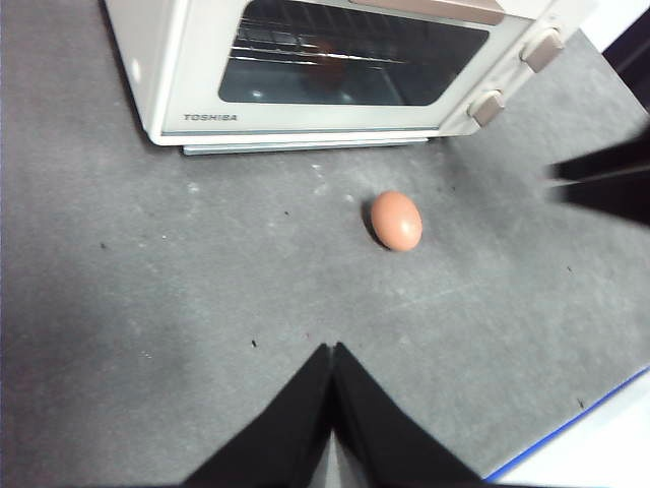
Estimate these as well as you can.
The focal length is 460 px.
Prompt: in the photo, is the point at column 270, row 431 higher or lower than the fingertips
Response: lower

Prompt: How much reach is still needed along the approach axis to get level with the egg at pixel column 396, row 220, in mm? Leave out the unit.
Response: 292

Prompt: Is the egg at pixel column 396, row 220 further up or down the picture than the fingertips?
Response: up

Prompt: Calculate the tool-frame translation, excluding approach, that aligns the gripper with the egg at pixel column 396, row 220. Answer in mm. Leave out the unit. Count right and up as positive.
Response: [57, -54]

